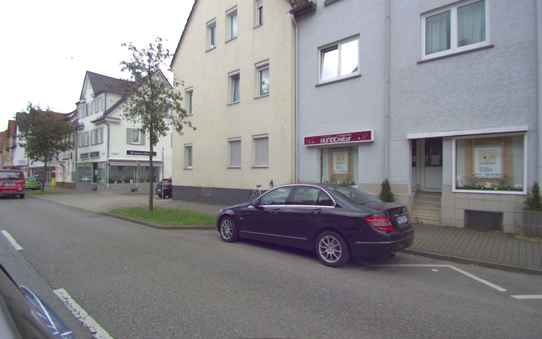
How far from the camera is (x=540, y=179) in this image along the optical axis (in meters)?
6.16

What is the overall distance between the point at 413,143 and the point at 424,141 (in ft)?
3.65

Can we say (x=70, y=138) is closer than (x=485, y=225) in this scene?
No

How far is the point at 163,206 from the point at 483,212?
10967mm

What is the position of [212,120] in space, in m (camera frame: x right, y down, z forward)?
(-2.70, -2.30, 13.97)

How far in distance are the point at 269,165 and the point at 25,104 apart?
24322 mm

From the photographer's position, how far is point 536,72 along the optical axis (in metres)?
6.48

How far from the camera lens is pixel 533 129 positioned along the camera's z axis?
21.4 feet

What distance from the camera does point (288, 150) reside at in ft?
35.4

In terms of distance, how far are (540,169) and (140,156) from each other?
2694 cm

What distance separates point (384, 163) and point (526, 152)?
323cm

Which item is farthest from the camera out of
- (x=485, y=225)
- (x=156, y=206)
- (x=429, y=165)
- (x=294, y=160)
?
(x=156, y=206)

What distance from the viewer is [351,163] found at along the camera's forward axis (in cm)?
976

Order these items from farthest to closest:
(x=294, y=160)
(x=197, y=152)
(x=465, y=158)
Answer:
1. (x=197, y=152)
2. (x=294, y=160)
3. (x=465, y=158)

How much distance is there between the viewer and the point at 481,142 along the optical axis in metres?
7.33

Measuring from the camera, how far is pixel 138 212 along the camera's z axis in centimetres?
1013

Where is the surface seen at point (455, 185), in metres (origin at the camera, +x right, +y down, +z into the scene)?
(5.02, 0.43, 7.49)

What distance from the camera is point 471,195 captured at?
7.21 metres

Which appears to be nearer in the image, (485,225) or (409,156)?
(485,225)

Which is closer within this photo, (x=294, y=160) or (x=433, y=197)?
(x=433, y=197)

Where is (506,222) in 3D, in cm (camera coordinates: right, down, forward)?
(575, 127, 676)

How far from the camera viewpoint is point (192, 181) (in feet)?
49.5

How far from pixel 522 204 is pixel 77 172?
34.4 metres
